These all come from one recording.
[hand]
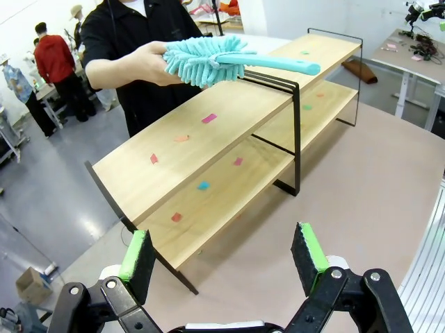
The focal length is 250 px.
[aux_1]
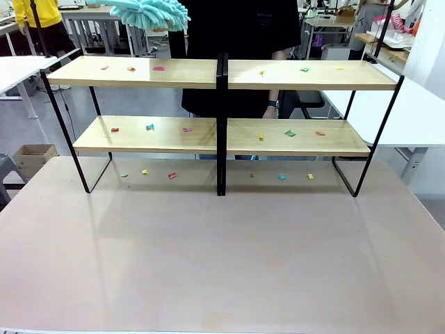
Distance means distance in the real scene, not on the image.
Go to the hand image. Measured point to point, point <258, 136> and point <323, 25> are one hundred twelve inches apart.
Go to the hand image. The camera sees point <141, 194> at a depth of fifteen inches.
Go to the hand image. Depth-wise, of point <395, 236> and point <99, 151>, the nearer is point <395, 236>.
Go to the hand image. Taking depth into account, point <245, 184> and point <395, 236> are seventeen inches apart.
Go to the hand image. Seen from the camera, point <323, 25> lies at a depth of one hundred four inches.
